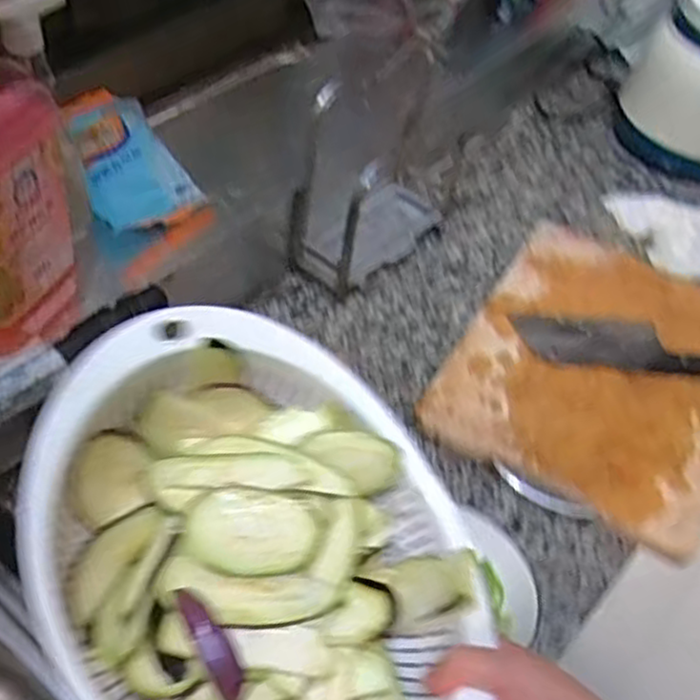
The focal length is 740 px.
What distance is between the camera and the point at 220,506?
391 mm

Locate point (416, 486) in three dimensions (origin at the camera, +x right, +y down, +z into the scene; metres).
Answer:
(0.037, 0.082, 0.434)

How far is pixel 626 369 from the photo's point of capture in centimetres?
85.1

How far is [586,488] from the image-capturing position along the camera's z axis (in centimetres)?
73.3

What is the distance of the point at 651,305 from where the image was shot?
0.902 metres

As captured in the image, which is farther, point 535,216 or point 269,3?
point 535,216

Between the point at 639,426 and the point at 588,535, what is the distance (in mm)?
136

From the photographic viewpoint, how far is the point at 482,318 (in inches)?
34.35

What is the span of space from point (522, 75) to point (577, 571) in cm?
75.9

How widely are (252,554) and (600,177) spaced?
0.889 m

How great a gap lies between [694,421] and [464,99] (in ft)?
1.813

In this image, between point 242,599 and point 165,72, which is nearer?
point 242,599

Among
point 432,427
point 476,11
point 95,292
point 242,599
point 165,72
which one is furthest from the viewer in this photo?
point 476,11

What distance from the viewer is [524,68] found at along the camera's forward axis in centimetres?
116.3

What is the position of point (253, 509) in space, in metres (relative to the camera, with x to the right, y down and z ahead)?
(-0.054, 0.089, 0.391)

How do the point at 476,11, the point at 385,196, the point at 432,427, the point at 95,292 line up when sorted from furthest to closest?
the point at 476,11, the point at 385,196, the point at 432,427, the point at 95,292

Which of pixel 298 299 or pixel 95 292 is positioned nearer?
pixel 95 292

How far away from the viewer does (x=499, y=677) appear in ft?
1.170

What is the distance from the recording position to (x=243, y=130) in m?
0.871

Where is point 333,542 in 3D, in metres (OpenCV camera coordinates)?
(-0.010, 0.107, 0.396)

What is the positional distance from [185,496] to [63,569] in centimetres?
7.9

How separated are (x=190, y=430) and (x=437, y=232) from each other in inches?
23.89

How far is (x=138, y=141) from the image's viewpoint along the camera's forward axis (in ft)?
2.358
